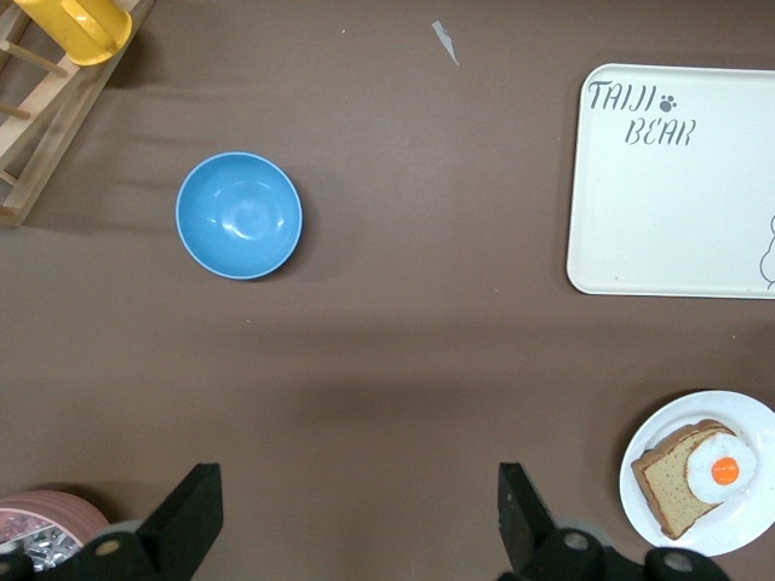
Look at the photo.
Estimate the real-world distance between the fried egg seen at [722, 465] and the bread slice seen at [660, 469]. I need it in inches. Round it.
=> 3 in.
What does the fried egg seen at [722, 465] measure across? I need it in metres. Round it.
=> 0.09 m.
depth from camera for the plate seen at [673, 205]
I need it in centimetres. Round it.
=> 56 cm.
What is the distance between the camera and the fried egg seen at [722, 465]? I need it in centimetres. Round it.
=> 57 cm.
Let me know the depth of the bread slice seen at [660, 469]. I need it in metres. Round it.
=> 0.58 m.
